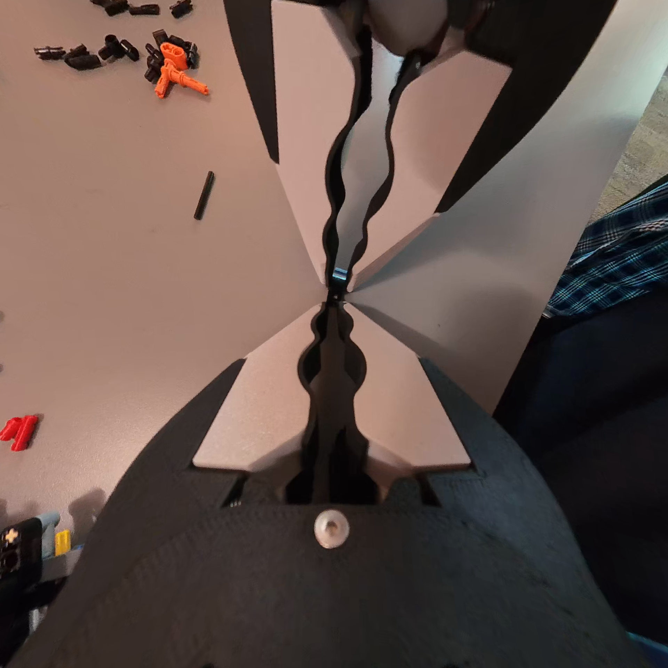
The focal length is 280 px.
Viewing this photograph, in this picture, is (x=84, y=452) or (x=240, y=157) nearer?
(x=84, y=452)

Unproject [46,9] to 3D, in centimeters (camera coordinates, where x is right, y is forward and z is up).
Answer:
(-19.3, 18.9, 21.8)

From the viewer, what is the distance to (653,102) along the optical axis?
1190 mm

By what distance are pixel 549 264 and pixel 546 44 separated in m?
0.14

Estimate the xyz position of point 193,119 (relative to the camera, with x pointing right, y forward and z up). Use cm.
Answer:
(-8.9, 17.7, 13.6)

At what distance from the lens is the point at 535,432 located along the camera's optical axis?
0.14m

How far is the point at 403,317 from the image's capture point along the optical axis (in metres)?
0.16

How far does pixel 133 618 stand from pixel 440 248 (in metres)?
0.18

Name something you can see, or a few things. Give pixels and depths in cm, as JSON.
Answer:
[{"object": "plaid sleeve", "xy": [621, 260], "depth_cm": 20.6}, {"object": "black axle", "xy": [204, 195], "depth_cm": 16.3}, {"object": "small black connector", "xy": [337, 291], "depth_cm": 15.6}, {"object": "pale table", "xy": [108, 289], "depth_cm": 15.0}, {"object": "part-built model", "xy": [21, 556], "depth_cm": 10.2}, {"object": "orange piece among black connectors", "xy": [173, 68], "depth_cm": 17.6}]

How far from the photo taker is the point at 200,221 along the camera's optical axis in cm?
16.2

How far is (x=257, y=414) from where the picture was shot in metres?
0.07

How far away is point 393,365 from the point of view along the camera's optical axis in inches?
3.62

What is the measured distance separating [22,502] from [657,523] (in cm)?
25.7

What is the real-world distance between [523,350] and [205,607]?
0.18 metres

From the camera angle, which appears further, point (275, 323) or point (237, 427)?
point (275, 323)

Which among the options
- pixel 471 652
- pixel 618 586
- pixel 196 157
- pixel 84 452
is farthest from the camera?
pixel 196 157

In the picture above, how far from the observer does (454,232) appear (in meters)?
0.17

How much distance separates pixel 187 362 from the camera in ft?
0.47
